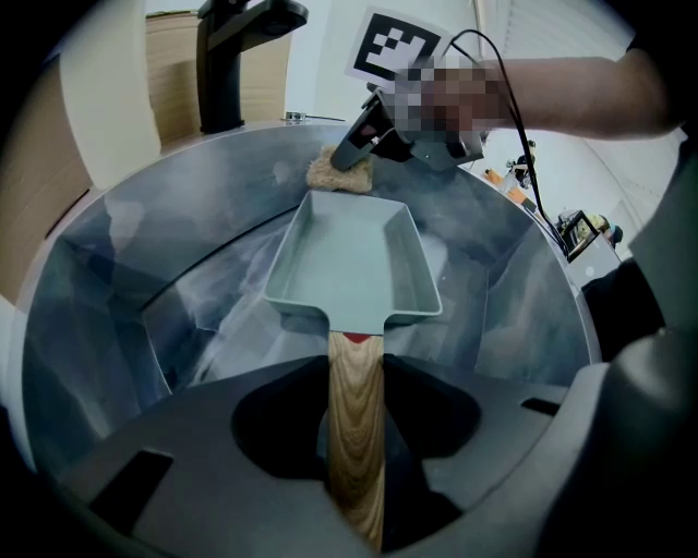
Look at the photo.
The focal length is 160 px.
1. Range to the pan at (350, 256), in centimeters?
It's about 22 cm away.
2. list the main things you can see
A pale green pan with a wooden handle, a tan sponge, a metal sink or basin, a second gripper held by a person, a black-and-white marker, and some cables.
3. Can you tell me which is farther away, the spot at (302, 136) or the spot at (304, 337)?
The spot at (302, 136).
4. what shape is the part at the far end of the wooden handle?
It's roughly rectangular with raised sides.
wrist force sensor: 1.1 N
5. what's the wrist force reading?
1.1 N
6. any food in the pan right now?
No, it's empty.
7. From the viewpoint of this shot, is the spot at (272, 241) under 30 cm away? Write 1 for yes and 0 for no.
1
